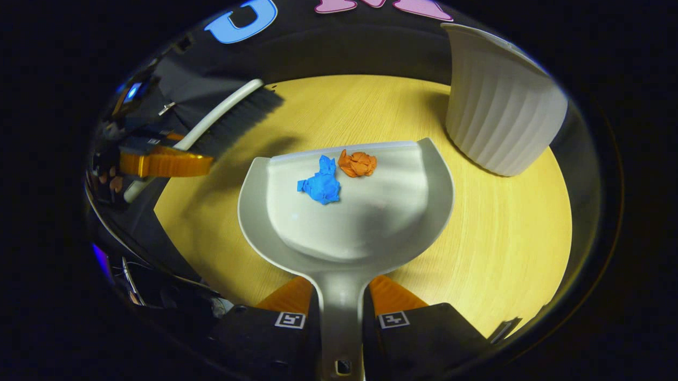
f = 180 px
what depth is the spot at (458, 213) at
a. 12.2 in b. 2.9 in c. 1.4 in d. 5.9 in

d

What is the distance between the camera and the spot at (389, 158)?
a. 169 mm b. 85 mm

a

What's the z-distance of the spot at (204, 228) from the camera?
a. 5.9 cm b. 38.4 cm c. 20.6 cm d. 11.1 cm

c

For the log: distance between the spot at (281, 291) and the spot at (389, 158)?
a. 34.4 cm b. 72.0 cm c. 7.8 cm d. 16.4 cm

d

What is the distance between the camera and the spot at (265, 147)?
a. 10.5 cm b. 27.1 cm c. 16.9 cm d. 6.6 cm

b

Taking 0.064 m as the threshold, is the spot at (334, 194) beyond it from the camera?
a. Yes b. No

a

